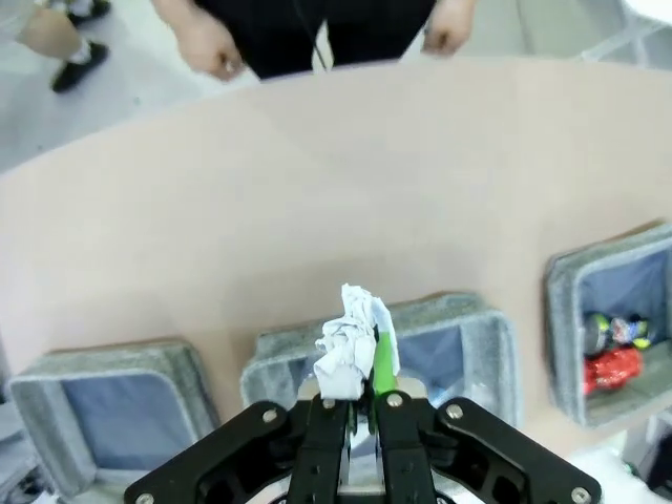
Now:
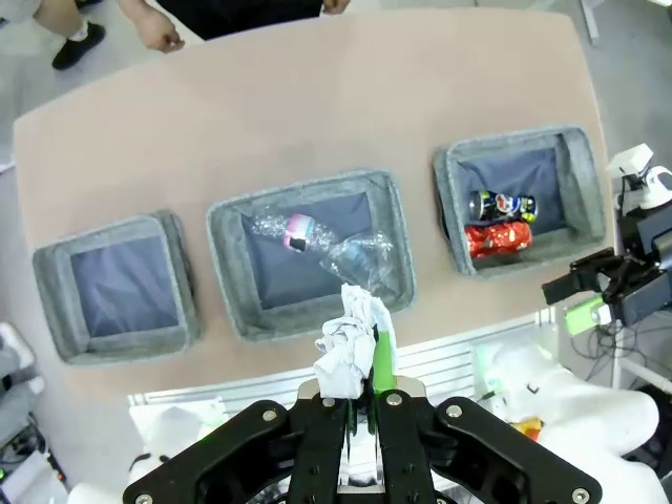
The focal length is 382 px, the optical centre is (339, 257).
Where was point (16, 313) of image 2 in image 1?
hidden
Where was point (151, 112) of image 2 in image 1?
[150, 197]
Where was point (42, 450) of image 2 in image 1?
[50, 493]
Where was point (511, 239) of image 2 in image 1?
[622, 374]
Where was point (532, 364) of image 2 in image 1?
[604, 476]
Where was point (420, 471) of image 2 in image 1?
on the gripper
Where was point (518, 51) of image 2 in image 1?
[636, 120]
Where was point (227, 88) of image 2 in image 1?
[261, 166]
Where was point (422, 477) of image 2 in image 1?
on the gripper
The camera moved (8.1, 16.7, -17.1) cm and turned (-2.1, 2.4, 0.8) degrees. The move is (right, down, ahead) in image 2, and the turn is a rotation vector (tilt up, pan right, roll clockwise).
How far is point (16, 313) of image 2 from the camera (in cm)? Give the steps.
In image 1: hidden, so can't triangulate
Depth: about 146.2 cm
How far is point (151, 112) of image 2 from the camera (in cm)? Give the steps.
In image 1: (150, 197)
Lens distortion: too large to triangulate
Depth: about 57.4 cm
